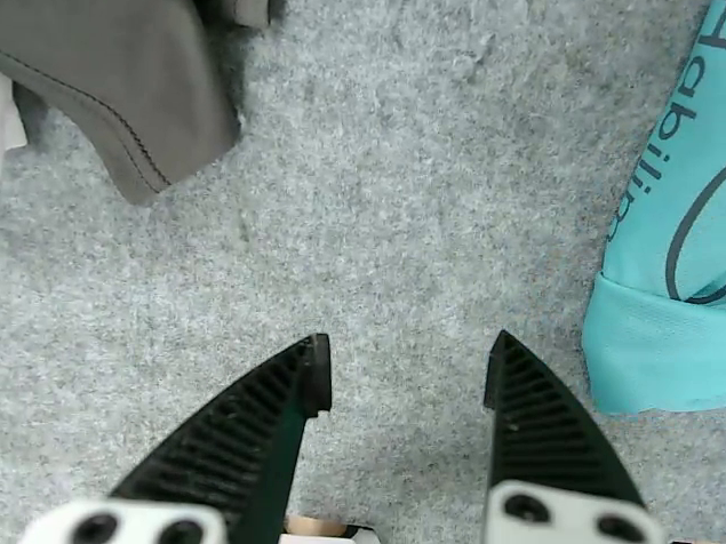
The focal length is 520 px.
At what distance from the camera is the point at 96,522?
0.235ft

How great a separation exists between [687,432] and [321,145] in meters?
0.22

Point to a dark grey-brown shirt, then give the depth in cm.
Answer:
[125,65], 17.8 cm

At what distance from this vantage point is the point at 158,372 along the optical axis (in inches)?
9.56

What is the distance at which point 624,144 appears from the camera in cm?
21.2

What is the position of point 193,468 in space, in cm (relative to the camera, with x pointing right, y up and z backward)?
(-2.8, -3.2, -8.6)

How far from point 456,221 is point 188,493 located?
0.17 meters

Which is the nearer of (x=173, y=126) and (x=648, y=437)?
(x=173, y=126)

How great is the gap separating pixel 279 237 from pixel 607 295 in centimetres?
13.8

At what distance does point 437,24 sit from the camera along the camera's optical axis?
0.19 m

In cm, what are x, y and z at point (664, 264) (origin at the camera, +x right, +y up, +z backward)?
(11.5, 0.3, -20.2)

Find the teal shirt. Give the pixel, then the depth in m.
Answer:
[667, 284], 0.204 m

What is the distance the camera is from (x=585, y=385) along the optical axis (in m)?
0.25

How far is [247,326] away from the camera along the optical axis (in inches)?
9.28

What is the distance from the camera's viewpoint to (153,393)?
24.7cm

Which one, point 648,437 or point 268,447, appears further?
point 648,437

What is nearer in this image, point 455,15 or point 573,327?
point 455,15

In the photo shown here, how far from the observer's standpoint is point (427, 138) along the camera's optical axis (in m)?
0.21

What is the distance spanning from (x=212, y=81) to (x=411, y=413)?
6.74 inches
